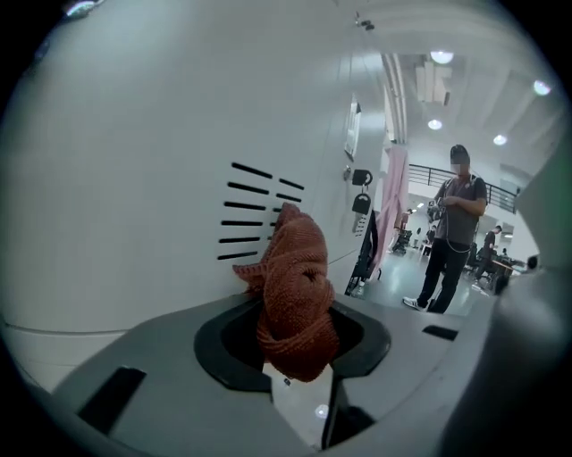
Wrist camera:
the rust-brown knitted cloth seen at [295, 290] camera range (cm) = 8
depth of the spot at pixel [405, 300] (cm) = 102
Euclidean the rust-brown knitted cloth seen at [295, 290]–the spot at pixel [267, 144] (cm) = 9
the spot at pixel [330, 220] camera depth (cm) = 17
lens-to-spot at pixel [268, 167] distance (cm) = 8
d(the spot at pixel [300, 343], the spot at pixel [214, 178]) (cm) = 11
